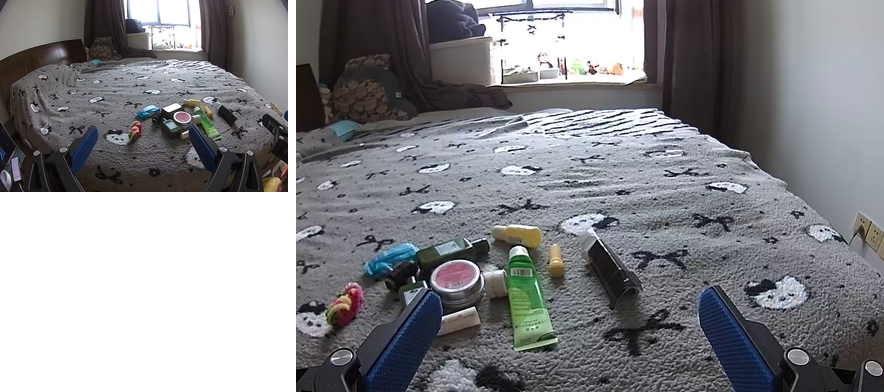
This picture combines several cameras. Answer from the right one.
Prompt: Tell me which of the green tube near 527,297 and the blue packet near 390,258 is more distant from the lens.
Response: the blue packet

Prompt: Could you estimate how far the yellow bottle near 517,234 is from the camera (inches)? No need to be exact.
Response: 18 inches

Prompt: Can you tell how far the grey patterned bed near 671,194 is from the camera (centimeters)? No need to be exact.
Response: 61 centimeters

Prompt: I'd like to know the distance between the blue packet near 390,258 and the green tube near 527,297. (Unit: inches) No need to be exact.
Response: 9 inches

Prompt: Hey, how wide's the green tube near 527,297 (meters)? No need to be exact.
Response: 0.04 meters

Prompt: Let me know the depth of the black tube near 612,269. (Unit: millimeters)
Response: 366 millimeters

